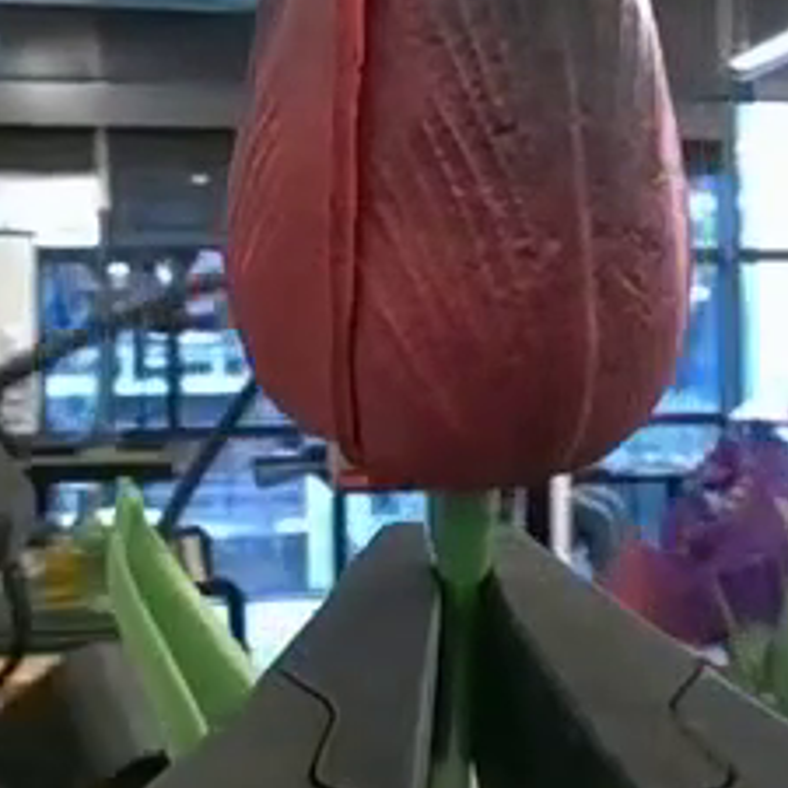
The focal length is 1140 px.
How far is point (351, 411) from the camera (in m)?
0.086
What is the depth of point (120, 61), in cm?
478.6
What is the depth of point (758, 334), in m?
4.820
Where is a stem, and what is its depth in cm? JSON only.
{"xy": [464, 509], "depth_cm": 9.2}
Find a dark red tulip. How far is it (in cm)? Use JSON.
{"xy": [457, 187], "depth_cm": 8.3}
